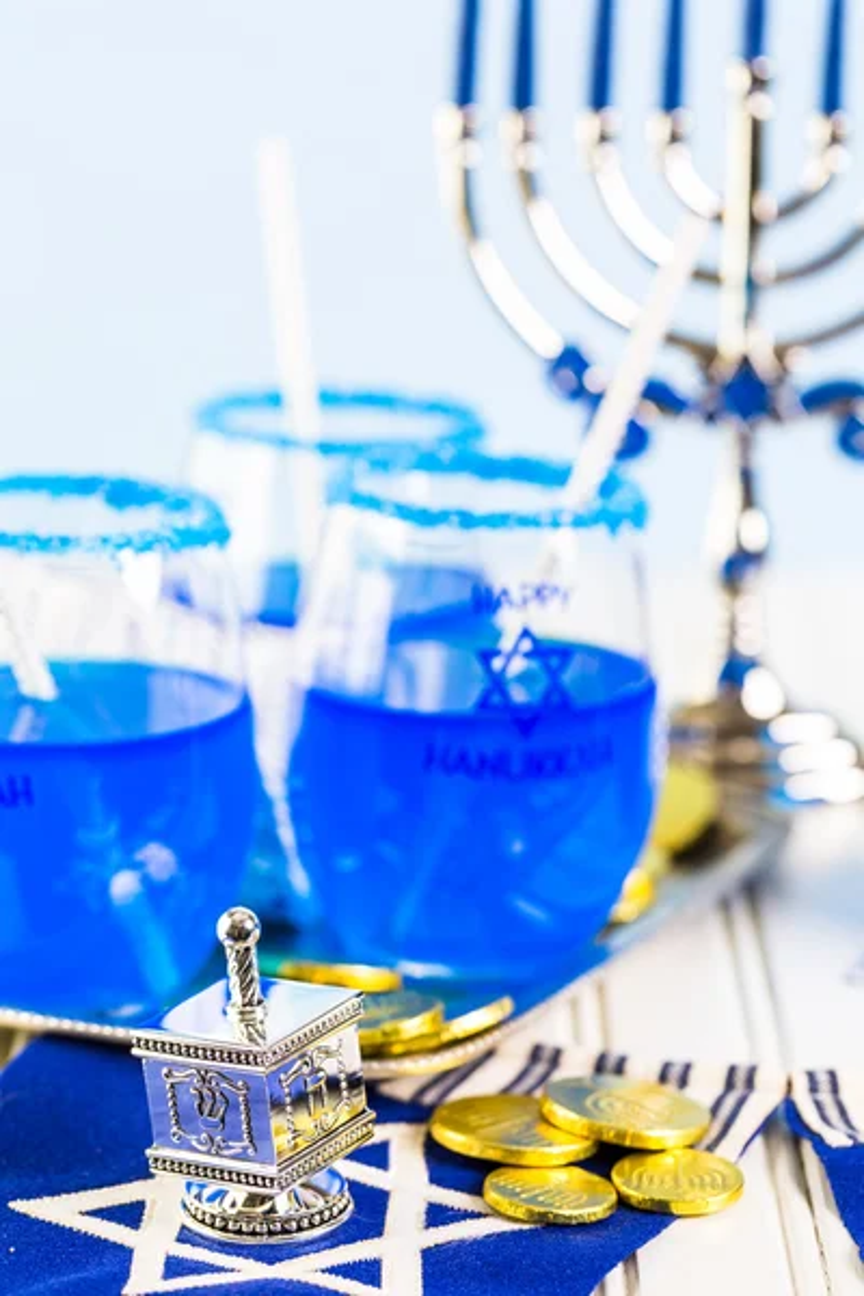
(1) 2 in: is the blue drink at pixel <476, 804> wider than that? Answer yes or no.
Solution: Yes
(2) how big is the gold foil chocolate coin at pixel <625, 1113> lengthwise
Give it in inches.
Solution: 1.5 in
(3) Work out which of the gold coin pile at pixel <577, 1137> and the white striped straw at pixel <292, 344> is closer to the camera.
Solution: The gold coin pile
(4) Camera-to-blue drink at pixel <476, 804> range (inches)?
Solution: 32.2 in
